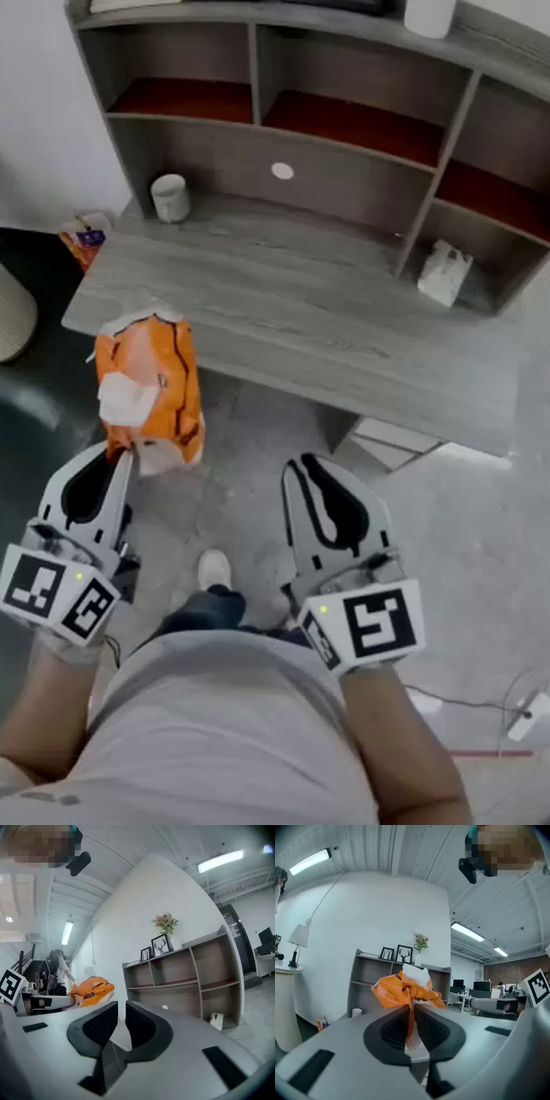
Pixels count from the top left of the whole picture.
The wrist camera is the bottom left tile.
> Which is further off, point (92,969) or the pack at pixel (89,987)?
Point (92,969).
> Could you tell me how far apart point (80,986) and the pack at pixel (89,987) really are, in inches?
Around 1.0in.
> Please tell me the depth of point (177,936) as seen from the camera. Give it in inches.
Around 23.6in.
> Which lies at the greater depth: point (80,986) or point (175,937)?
Point (175,937).
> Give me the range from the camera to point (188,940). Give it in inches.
Around 21.7in.
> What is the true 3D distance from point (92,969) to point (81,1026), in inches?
Around 46.3in.
